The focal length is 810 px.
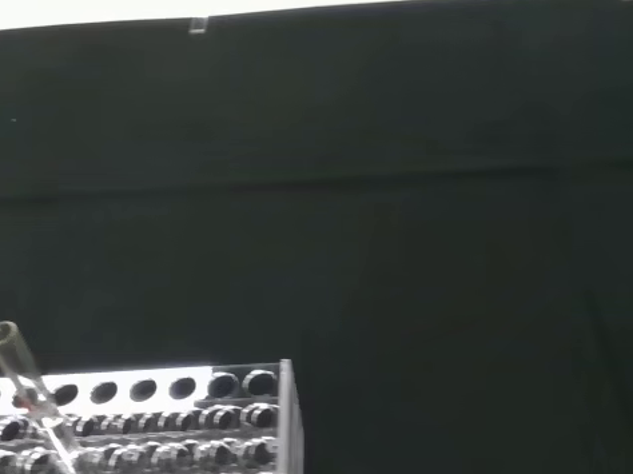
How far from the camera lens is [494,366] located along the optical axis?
1.853 feet

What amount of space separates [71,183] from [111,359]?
0.229 meters

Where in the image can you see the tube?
(22, 371)

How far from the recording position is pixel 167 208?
28.47 inches

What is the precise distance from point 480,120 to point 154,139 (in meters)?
0.317

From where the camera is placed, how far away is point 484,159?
0.742m

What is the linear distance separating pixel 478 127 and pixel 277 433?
16.40 inches

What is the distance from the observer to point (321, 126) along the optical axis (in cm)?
80.1

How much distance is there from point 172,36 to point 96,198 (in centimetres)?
29.8

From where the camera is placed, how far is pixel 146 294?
64.4 centimetres

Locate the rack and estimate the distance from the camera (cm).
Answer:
(154, 466), 48.2 cm

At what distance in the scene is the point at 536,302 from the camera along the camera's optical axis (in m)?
0.607

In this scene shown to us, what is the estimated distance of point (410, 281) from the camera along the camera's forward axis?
2.076ft

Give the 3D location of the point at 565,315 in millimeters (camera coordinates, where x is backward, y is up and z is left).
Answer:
(-594, -58, -181)

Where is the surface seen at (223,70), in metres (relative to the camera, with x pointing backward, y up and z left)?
(-0.897, 0.182, 0.101)

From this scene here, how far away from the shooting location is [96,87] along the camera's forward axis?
2.914 ft

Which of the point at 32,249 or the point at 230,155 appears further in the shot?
the point at 230,155

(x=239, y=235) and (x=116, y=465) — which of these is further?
(x=239, y=235)
